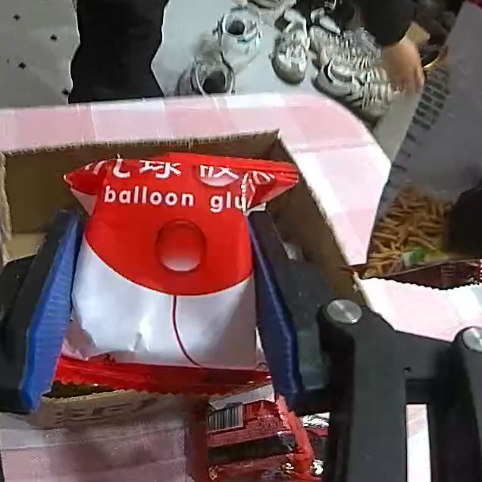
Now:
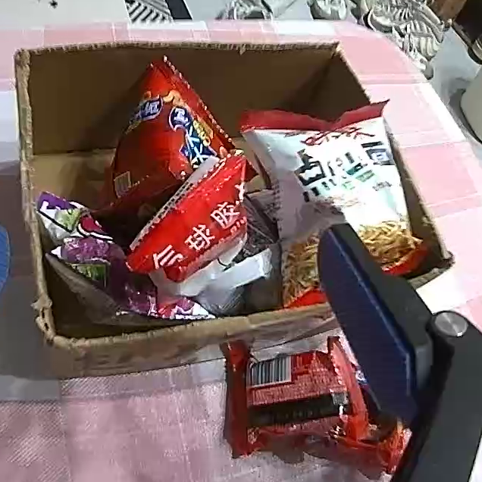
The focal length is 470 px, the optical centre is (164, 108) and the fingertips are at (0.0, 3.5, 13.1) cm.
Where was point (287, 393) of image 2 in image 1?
[240, 436]
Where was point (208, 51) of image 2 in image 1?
[161, 147]
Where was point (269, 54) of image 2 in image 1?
[215, 145]
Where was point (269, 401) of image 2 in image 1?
[225, 443]
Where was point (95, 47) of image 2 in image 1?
[62, 148]
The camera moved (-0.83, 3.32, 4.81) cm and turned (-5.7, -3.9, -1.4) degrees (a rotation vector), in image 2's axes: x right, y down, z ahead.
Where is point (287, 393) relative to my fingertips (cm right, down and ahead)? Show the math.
In image 1: (240, 436)
Lens distortion: too large to triangulate
Depth by eye ≈ 24.5 cm
Right of the camera ≈ 7.6 cm
Down from the camera ≈ 17.7 cm
Offset = (right, down, depth) - fingertips = (7.6, 17.7, 24.5) - (0.0, 3.5, 13.1) = (7.6, 14.2, 11.4) cm
Between the fingers? no
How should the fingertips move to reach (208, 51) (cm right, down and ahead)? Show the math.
In image 1: (161, 147)
Lens distortion: small
With the camera's turn undone = (161, 147) rotated by (5.7, 3.9, 1.4) degrees = (193, 100)
Parallax in y = 100 - 51 = 49 px
Pixels from centre = 100 - 108 = -8 px
Depth = (focal length · move down - pixels from centre · move ahead) / parallax = (470 · 3.32 - (-8) · 4.81) / 49 = (1560.4 - (-38.48)) / 49 = 1598.88 / 49 = 32.6 cm
Right of the camera = (x - centre x) · depth / focal length = (208 - 164) · 32.6 / 470 = 3.1 cm
Down from the camera = (y - centre y) · depth / focal length = (51 - 108) · 32.6 / 470 = -4.0 cm
Offset = (right, down, depth) - fingertips = (3.1, -4.0, 32.6) - (0.0, 3.5, 13.1) = (3.1, -7.5, 19.5) cm
Between the fingers? no
